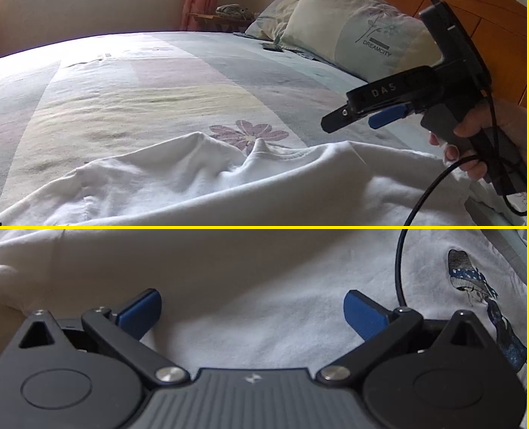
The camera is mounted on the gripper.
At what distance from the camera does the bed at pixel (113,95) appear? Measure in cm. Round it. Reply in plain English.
The distance between the lens and the bed at pixel (113,95) is 35 centimeters.

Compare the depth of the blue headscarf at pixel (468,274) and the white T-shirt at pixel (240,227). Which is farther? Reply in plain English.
Of the two, the blue headscarf at pixel (468,274) and the white T-shirt at pixel (240,227), the farther is the blue headscarf.

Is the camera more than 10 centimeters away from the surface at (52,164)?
Yes

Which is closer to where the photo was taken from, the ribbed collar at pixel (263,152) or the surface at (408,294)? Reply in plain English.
Of the ribbed collar at pixel (263,152) and the surface at (408,294), the one in front from the camera's view is the surface at (408,294).

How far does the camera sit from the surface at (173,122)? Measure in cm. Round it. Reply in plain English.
By my estimate, the surface at (173,122) is 32 centimeters from the camera.

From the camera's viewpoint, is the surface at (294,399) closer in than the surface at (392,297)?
Yes

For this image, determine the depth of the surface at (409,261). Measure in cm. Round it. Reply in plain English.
Measured from the camera, the surface at (409,261) is 23 centimeters away.

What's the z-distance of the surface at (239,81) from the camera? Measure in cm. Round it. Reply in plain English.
In this image, the depth of the surface at (239,81) is roughly 49 centimeters.

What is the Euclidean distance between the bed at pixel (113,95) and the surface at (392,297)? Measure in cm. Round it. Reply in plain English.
The bed at pixel (113,95) and the surface at (392,297) are 43 centimeters apart.

